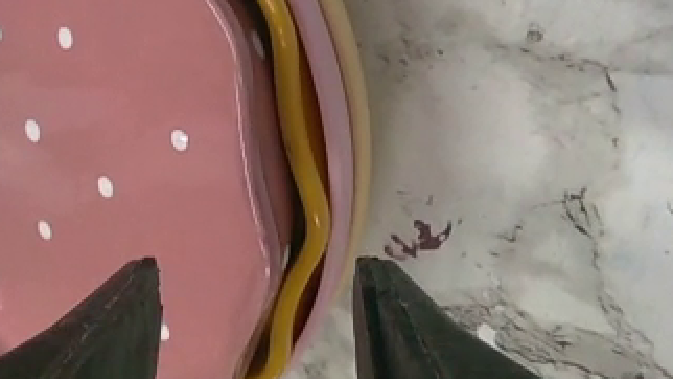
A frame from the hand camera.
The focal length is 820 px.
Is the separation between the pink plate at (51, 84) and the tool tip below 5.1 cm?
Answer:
no
